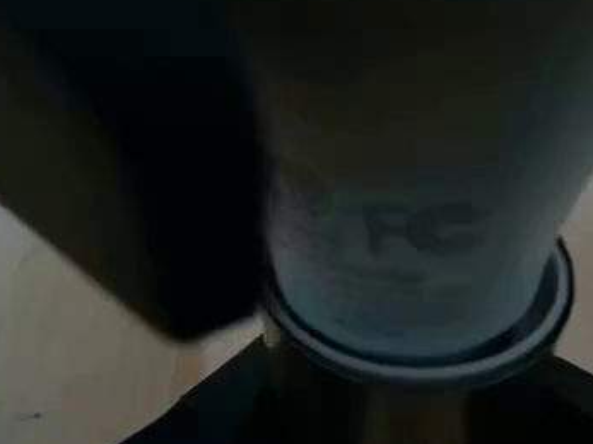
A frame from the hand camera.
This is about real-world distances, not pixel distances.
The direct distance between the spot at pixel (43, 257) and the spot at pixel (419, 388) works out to 18 cm.
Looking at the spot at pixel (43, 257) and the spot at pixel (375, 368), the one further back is the spot at pixel (43, 257).
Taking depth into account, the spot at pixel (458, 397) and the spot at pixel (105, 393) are 12 cm apart.
